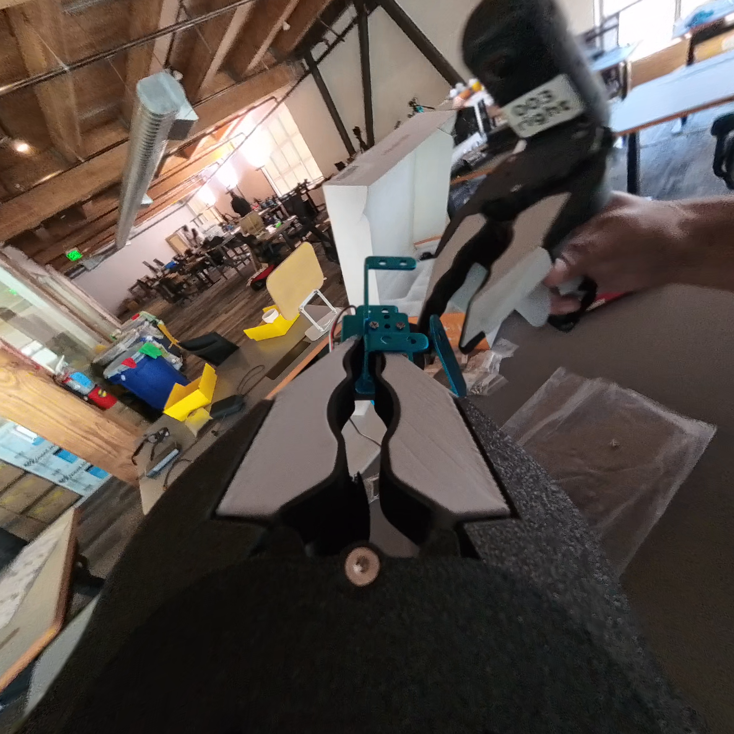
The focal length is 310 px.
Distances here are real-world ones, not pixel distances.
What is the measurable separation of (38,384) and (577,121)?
2692 mm

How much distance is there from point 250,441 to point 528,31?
0.226m

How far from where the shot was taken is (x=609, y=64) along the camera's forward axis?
2795 millimetres

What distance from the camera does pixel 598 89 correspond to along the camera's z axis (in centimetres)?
18.1

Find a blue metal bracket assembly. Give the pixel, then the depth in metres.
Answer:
(383,329), 0.126 metres

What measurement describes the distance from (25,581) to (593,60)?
19.061ft

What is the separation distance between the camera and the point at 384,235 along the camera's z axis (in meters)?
0.674

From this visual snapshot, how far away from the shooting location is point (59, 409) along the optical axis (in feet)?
6.334

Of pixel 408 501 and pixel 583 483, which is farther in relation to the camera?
pixel 583 483

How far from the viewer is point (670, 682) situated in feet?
0.738

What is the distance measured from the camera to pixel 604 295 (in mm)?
489

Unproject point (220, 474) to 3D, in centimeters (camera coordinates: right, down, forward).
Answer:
(-3.4, 2.5, 7.1)

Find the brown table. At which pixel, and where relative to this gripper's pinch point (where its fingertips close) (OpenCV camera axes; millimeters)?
[655,357], offset (374, 2, 246)

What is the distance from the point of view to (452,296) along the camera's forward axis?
0.206 meters

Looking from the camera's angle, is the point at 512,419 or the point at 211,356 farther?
the point at 211,356

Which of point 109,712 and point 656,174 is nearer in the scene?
point 109,712

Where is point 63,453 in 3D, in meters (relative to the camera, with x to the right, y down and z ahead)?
(-3.106, 0.885, 3.149)

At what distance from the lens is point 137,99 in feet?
10.948

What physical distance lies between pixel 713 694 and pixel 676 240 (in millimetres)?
312

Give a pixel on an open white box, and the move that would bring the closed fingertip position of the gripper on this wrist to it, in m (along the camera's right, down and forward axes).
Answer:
(389, 186), offset (0.045, -0.349, 0.469)
